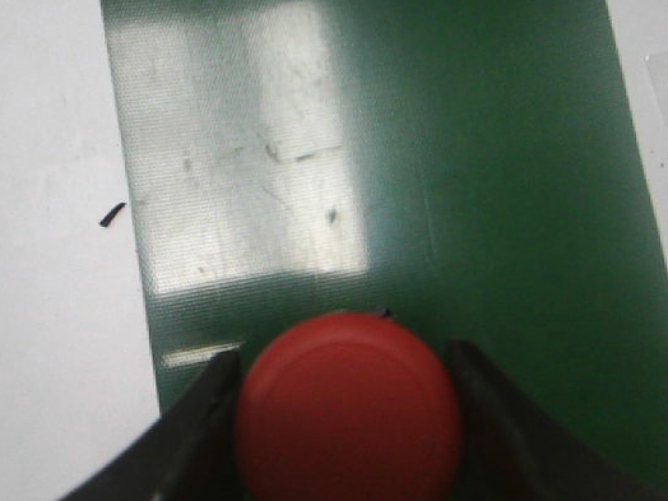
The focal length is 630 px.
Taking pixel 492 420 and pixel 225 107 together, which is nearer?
pixel 492 420

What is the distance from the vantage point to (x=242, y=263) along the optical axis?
18.1 centimetres

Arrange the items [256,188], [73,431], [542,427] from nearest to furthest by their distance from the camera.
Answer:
[542,427]
[256,188]
[73,431]

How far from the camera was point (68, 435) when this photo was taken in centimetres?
24.7

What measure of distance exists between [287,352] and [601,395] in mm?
114

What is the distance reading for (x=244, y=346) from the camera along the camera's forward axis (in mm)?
180

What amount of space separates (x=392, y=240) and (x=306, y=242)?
0.03 metres

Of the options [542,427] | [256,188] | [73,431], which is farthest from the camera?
[73,431]

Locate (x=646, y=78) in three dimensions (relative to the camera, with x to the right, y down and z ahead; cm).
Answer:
(13.0, -7.1, 25.8)

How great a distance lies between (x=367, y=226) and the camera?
18.2 centimetres

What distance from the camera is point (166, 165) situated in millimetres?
183

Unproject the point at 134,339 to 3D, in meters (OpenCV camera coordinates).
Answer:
(-0.079, 0.035, 0.251)

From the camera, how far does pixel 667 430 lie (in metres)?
0.18

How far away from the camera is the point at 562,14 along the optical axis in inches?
7.44

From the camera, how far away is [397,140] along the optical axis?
185 mm

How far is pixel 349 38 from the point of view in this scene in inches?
7.37

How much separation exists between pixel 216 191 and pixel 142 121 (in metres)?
0.03

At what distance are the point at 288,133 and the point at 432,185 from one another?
0.04m

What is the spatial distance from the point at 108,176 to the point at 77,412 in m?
0.09

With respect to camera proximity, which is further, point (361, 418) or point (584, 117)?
point (584, 117)

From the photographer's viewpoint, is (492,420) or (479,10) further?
(479,10)

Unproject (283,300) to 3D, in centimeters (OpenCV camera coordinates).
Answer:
(-1.4, 1.4, 18.0)
